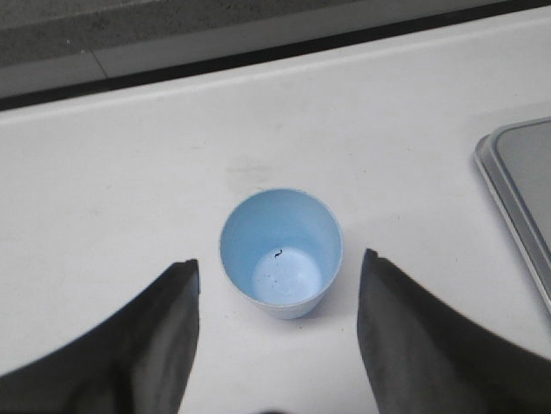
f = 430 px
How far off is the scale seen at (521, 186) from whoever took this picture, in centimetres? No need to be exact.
31 centimetres.
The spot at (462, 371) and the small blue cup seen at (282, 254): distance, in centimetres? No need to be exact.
27 centimetres.
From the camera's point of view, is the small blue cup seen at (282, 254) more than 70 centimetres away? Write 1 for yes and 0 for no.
0
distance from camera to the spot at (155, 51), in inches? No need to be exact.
16 inches.
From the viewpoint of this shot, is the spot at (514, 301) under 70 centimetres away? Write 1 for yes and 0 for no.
1
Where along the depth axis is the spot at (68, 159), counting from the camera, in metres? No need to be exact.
0.39 metres.
